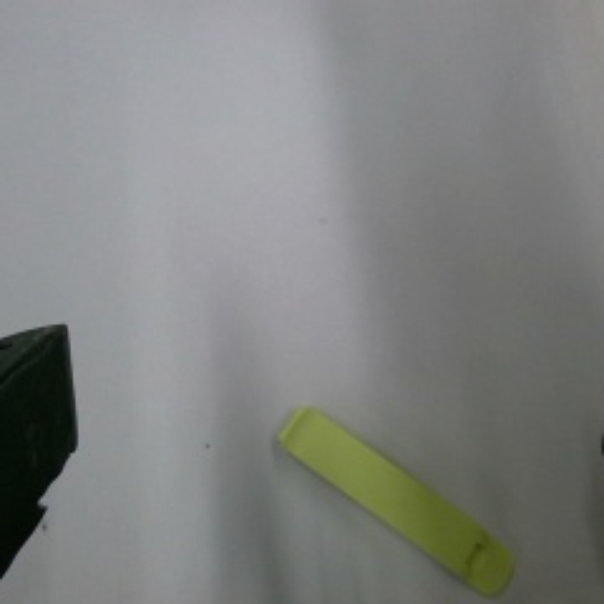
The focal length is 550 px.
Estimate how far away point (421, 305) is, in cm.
16.0
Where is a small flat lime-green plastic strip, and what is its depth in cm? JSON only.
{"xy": [393, 499], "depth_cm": 13.7}
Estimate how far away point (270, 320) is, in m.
0.158
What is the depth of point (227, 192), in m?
0.168
